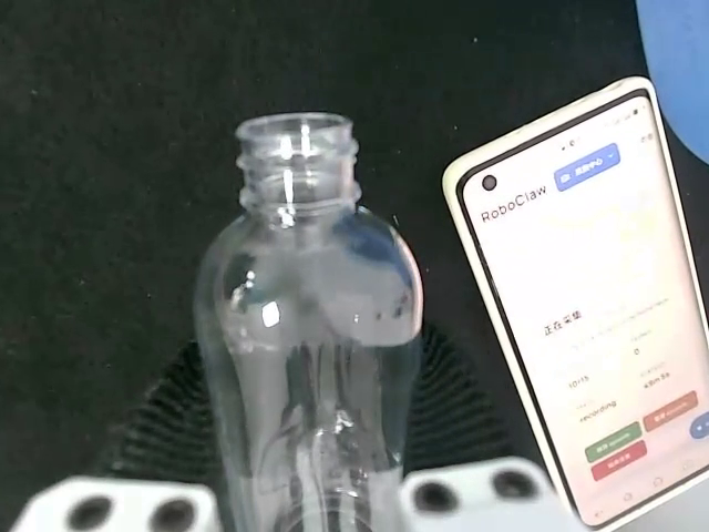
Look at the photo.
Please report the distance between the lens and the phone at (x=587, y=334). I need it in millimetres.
Depth: 177 millimetres.
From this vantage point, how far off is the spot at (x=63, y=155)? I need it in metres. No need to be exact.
The depth is 0.14 metres.
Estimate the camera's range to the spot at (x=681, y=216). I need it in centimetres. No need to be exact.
That's 17 centimetres.
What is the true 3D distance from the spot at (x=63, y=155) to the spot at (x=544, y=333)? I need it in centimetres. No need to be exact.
Close to 16 centimetres.
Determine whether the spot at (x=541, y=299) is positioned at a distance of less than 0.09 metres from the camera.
no
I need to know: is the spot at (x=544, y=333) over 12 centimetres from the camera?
yes
